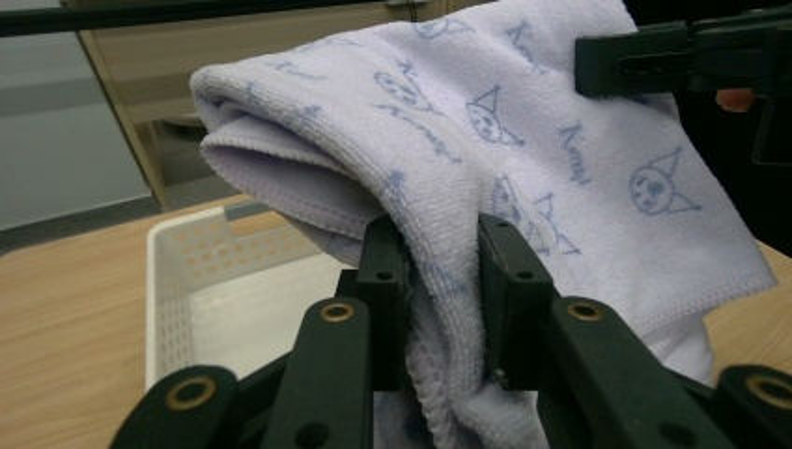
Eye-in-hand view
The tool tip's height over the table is 23.9 centimetres.
